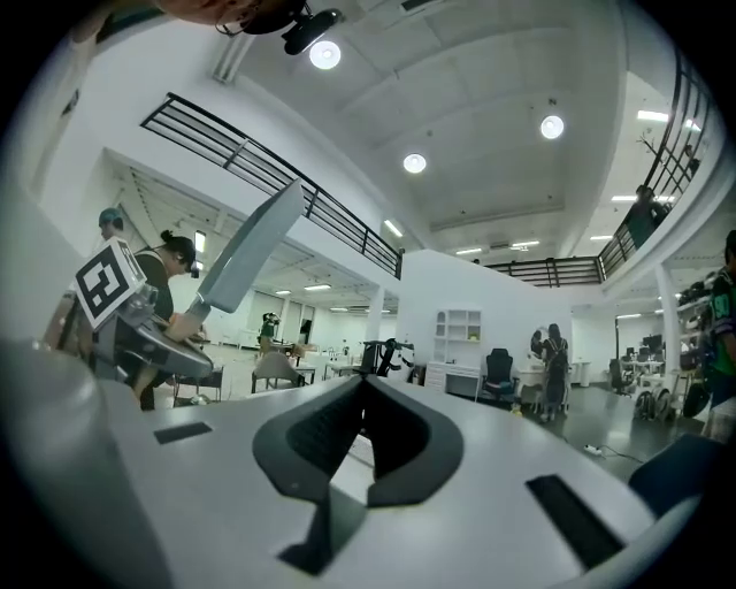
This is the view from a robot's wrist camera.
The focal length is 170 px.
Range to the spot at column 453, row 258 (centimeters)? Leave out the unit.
399.4
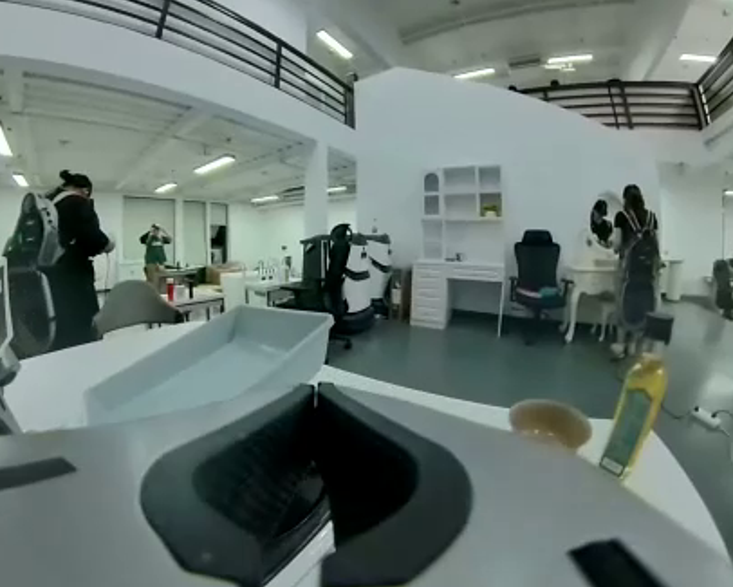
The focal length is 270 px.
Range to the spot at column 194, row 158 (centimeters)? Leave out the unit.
362.6
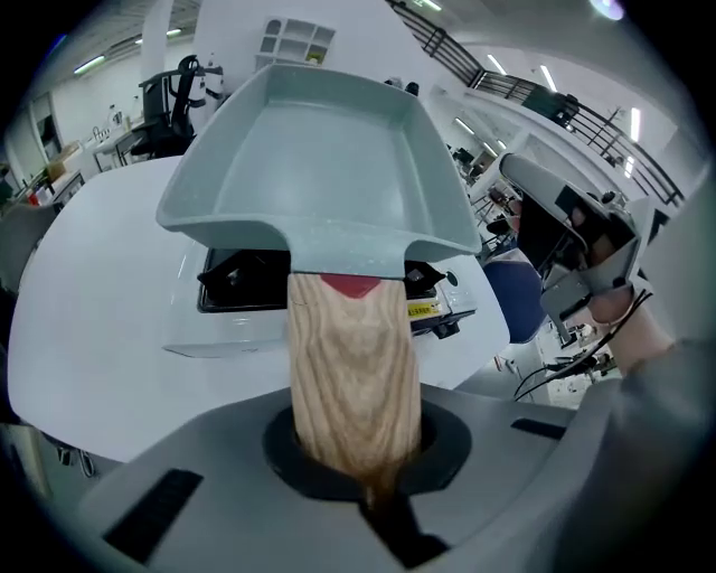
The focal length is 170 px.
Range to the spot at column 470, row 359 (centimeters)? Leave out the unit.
27.4
